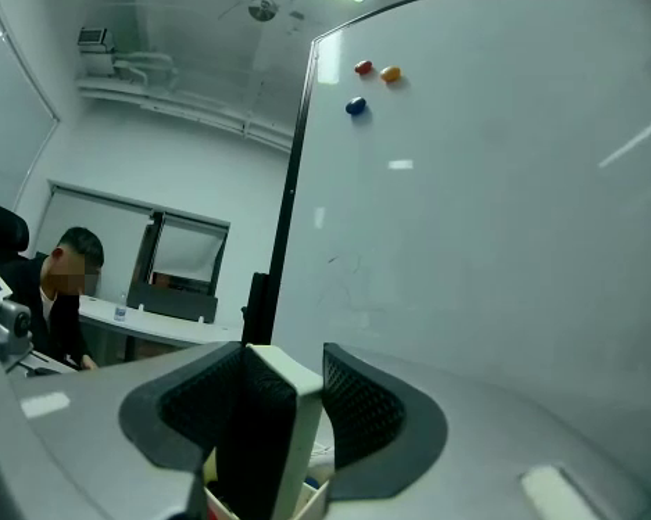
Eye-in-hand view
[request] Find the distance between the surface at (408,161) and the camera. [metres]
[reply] 0.202
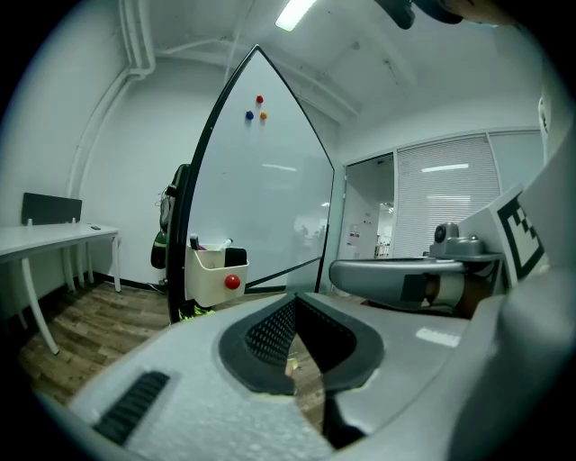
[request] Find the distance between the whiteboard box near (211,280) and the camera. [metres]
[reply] 0.230
